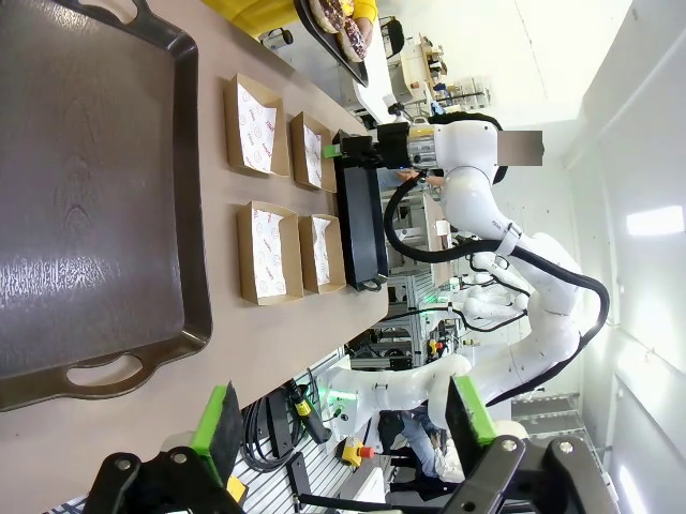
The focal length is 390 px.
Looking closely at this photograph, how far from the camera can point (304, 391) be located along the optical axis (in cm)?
90.9

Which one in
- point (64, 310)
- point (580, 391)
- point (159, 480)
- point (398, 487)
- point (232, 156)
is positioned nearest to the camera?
point (159, 480)

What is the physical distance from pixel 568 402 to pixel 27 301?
5.366 m

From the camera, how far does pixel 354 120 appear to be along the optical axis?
3.513 ft

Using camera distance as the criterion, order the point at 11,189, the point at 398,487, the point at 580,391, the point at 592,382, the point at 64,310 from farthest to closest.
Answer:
the point at 580,391 > the point at 592,382 > the point at 398,487 > the point at 64,310 > the point at 11,189

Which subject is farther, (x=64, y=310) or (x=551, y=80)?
(x=551, y=80)

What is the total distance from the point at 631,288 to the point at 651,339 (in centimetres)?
53.9

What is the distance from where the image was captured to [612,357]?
10.178ft

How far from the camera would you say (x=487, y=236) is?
64.6 cm

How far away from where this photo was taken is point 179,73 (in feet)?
1.361

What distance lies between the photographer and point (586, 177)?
347.9cm

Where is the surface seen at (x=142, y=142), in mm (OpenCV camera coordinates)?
(-217, -129, 368)

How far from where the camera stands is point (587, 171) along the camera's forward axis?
11.269ft

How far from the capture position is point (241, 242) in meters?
0.528

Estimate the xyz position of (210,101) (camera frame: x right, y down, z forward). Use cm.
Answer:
(-18.2, -22.3, 48.4)

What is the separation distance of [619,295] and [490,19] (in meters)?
3.679

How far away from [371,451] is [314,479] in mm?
252

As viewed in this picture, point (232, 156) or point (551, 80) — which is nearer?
point (232, 156)

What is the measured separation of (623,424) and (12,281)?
13.427 ft

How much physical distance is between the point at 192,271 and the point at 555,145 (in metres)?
4.531

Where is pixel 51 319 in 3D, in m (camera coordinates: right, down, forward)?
(-0.243, 0.048, 0.258)

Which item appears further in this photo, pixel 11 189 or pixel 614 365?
pixel 614 365

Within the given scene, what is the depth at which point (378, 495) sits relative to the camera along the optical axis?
1207 millimetres
